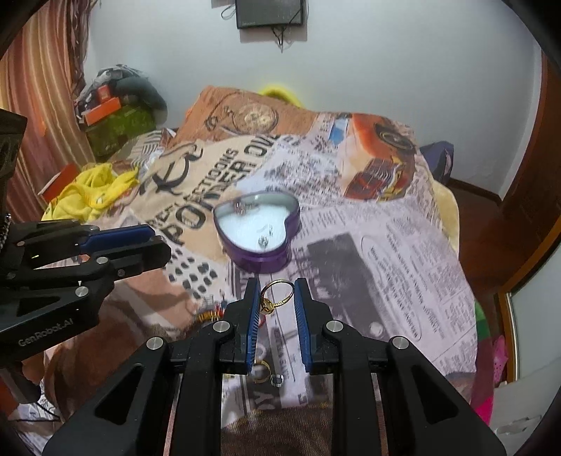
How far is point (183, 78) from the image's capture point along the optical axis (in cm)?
117.8

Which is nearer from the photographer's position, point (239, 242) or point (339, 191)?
point (239, 242)

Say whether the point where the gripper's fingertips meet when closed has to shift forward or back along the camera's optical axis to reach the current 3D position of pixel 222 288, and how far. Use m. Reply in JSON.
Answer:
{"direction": "forward", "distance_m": 0.077}

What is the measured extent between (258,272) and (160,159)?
0.520m

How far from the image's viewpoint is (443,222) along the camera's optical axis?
30.4cm

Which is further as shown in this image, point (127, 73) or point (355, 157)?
point (127, 73)

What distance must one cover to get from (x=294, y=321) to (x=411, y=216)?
23.0 centimetres

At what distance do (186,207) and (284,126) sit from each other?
398 millimetres

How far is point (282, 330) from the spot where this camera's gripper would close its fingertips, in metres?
0.061

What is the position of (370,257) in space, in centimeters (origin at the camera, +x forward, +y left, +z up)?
(21.8, -10.6, -2.8)

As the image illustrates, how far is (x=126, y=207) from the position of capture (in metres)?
0.291

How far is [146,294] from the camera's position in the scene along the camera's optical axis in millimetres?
175

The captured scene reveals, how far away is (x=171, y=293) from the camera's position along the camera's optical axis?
0.191 meters

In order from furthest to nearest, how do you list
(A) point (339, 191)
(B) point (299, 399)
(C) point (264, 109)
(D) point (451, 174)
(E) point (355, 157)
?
1. (D) point (451, 174)
2. (C) point (264, 109)
3. (E) point (355, 157)
4. (A) point (339, 191)
5. (B) point (299, 399)

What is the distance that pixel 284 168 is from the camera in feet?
1.052

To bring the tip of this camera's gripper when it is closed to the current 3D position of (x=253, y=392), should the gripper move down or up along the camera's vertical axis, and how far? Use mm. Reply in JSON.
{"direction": "down", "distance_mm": 85}

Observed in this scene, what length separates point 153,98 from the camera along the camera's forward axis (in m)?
1.212

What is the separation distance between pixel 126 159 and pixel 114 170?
0.286 feet

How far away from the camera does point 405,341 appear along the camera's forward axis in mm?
62

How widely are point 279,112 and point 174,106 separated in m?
1.280

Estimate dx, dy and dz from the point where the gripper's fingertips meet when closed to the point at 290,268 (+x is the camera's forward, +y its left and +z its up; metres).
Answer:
(0.093, -0.016, -0.001)

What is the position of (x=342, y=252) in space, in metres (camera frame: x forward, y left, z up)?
(0.227, -0.074, -0.022)

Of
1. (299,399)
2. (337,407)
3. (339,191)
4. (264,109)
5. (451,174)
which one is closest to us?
(337,407)

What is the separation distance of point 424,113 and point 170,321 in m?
1.600

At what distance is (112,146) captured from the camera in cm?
118.9

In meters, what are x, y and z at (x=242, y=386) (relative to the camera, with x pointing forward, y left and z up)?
(0.134, 0.024, -0.118)

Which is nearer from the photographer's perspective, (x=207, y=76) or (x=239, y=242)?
(x=239, y=242)
